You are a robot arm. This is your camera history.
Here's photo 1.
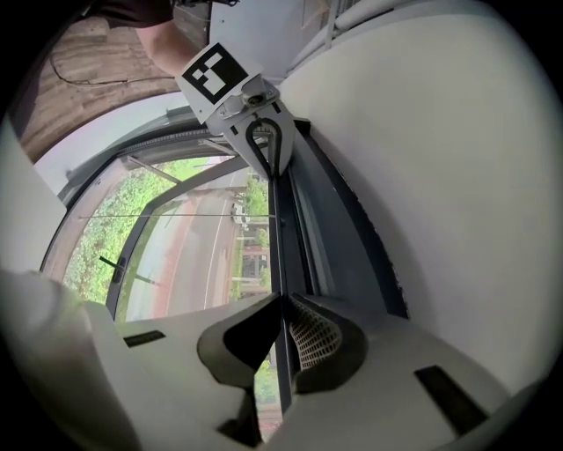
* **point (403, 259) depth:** 108 millimeters
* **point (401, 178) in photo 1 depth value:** 108 millimeters
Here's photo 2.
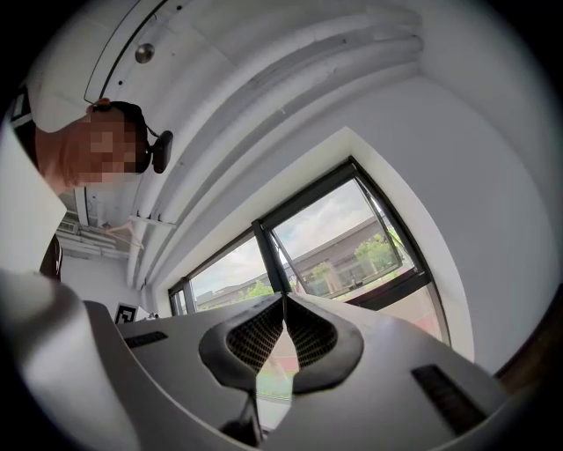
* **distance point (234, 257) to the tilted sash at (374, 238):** 1346 millimeters
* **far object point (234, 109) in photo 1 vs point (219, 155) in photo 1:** point (219, 155) in photo 1
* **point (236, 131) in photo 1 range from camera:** 151 millimeters
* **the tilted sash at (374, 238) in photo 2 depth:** 907 millimeters
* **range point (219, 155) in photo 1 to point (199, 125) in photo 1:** 135 millimeters
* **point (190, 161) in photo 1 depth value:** 455 millimeters
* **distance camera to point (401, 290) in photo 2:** 556 millimeters
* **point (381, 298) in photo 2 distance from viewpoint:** 604 millimeters
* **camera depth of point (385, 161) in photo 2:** 477 millimeters
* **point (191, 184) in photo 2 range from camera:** 785 millimeters
